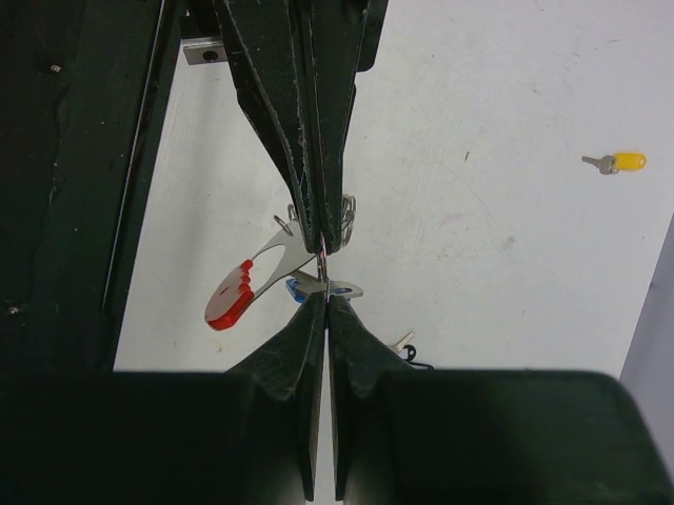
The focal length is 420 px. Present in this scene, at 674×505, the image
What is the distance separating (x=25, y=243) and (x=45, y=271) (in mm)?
33

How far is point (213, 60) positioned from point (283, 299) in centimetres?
34.1

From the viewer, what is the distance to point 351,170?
480mm

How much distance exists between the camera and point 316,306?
0.417 feet

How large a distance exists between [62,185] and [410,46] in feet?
1.321

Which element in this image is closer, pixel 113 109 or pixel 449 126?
pixel 113 109

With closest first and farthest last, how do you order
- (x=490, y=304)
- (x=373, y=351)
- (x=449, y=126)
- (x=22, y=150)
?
(x=373, y=351) < (x=22, y=150) < (x=449, y=126) < (x=490, y=304)

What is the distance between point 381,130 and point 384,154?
2.7 centimetres

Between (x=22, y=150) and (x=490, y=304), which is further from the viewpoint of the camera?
(x=490, y=304)

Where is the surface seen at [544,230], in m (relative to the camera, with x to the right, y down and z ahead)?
(0.283, -0.027, 0.555)

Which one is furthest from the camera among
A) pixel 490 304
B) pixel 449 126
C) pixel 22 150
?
pixel 490 304

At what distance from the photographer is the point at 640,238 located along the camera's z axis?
594 mm

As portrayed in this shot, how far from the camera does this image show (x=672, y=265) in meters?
0.609

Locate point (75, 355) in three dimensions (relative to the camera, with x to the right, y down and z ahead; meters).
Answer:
(-0.278, 0.111, 0.439)

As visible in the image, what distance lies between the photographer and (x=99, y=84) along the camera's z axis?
40.6cm

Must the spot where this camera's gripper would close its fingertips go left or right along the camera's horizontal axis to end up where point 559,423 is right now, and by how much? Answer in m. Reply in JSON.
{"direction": "right", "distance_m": 0.020}

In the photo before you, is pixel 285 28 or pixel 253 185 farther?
pixel 253 185

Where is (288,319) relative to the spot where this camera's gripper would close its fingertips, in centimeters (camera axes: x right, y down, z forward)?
(-5.2, 6.2, 34.0)

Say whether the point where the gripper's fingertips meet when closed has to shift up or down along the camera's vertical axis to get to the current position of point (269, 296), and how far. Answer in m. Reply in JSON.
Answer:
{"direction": "down", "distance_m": 0.033}

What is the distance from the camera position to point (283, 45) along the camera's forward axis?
12.0cm

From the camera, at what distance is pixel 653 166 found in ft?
1.900

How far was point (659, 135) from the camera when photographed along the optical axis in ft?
1.880

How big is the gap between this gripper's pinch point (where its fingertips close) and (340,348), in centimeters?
5.5

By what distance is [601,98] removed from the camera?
21.39 inches

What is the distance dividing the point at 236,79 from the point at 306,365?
12.8 cm

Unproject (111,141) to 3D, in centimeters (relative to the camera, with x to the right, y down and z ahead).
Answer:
(-22.7, -11.2, 41.8)

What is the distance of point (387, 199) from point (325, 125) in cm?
37.2
